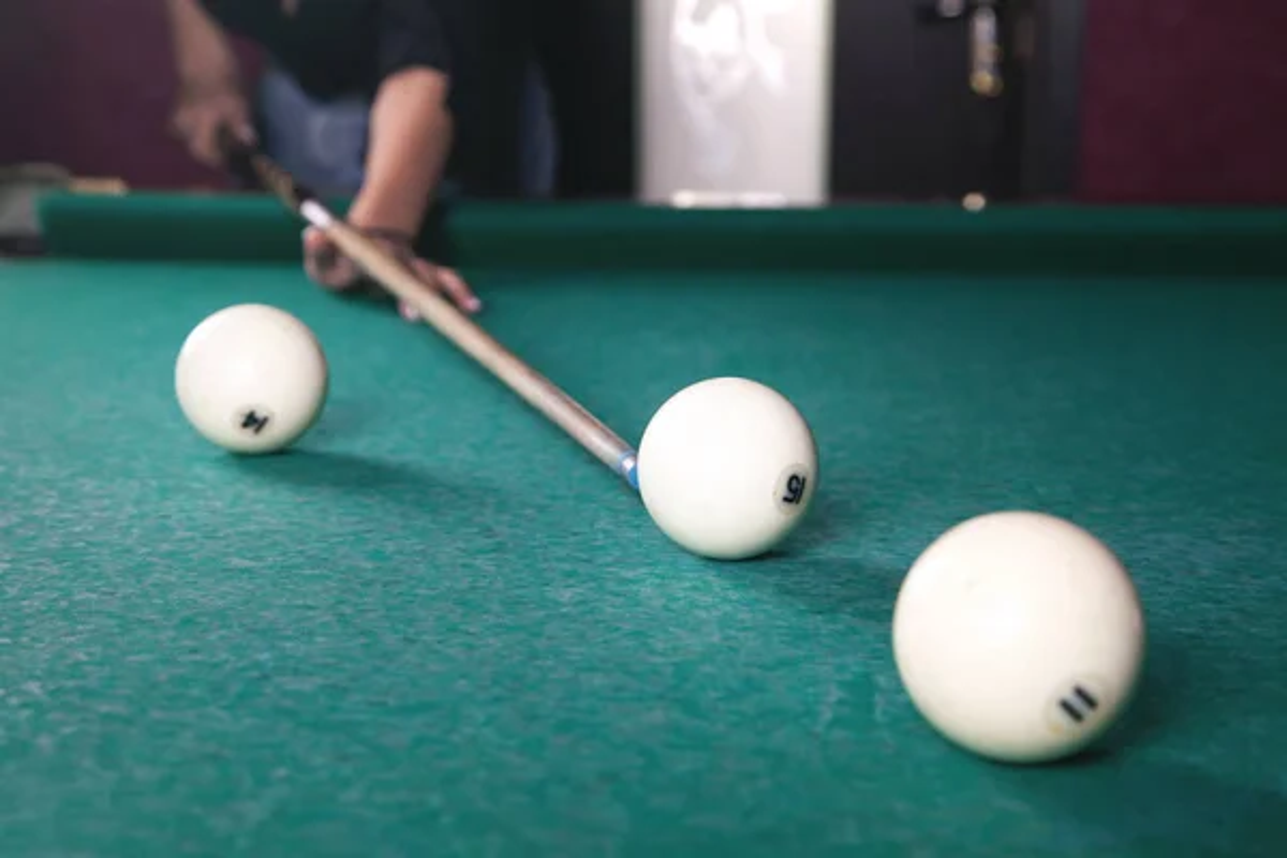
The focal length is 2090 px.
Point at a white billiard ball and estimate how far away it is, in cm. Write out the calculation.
Position in the image: (1019, 635)
Endpoints: (932, 545), (1105, 730)
Size in the image = √((1105 − 932)² + (730 − 545)²) = 253 px
True size ≈ 6.8 cm
Distance = focal length × true size / size in the image = 2090 × 6.8 / 253 = 56.2 cm
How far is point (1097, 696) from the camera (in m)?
0.56
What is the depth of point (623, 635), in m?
0.62
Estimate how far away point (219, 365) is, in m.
0.79
